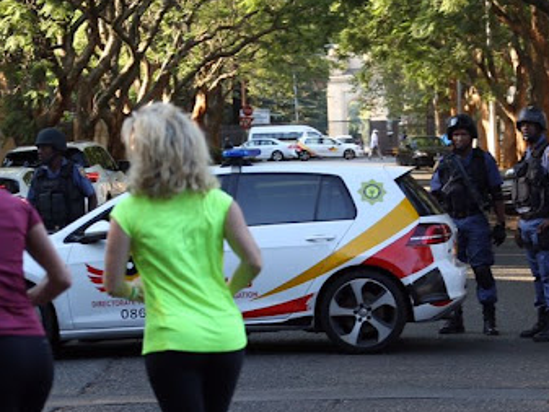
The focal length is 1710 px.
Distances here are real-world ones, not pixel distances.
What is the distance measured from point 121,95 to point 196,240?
4783cm

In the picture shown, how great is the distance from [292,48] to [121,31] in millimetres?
14115

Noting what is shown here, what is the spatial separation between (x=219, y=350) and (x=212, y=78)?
214ft

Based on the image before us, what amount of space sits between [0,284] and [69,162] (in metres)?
10.3

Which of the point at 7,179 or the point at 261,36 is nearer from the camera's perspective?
the point at 7,179

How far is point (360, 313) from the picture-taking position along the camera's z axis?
523 inches

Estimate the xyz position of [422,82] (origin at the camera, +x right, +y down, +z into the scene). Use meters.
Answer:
(5.51, -4.60, 64.04)

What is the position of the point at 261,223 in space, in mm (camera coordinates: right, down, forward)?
(-103, 141, 13469)

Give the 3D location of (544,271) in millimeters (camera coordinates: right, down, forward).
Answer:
(2197, 531, 13938)

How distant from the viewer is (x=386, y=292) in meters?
13.3

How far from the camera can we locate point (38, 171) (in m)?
15.2

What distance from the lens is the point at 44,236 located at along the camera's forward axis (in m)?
5.31

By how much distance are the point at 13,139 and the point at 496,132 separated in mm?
25688

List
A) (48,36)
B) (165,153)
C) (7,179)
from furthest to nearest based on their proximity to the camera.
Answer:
1. (48,36)
2. (7,179)
3. (165,153)

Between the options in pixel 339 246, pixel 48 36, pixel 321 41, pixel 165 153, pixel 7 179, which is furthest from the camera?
pixel 321 41

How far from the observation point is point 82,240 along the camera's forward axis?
13273 mm

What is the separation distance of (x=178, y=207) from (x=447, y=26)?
37.9m

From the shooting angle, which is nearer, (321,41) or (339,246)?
(339,246)

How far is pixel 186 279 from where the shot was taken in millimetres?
5770

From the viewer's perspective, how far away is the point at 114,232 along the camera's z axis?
582cm

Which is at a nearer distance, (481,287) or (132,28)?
(481,287)

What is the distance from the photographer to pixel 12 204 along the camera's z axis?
5.20 meters

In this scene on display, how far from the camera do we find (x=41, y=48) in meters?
41.8
